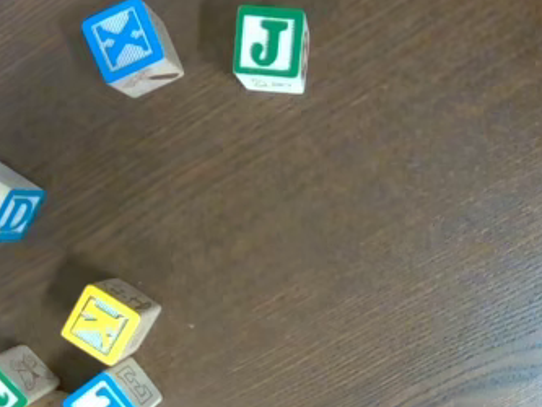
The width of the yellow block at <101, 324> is 3.0cm.
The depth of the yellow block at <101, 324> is 25.5cm.
